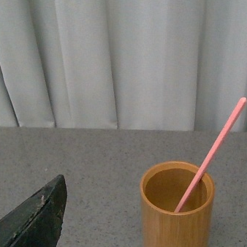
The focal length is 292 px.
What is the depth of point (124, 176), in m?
0.515
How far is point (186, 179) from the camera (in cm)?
34.9
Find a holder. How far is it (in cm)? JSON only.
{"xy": [177, 226], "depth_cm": 29.1}
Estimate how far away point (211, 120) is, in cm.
66.8
